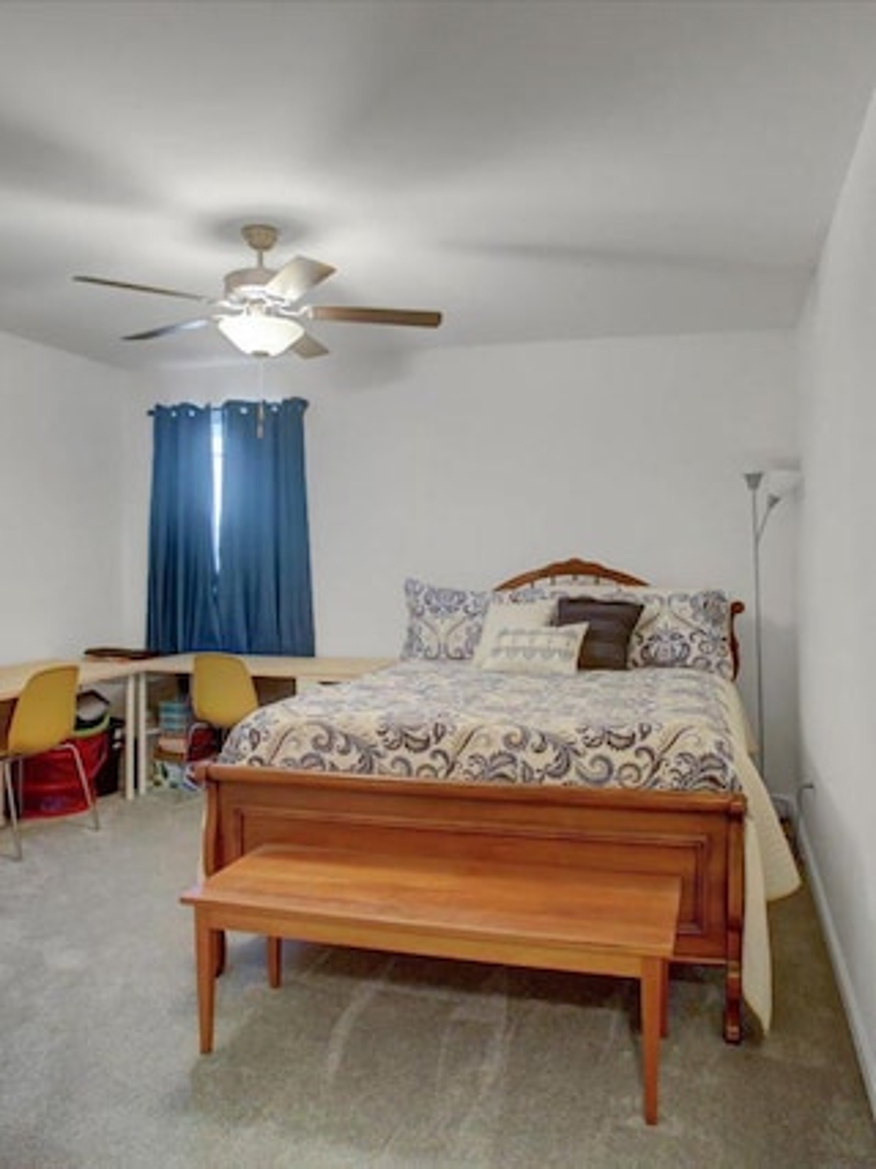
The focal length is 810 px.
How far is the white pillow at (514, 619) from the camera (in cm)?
383.0
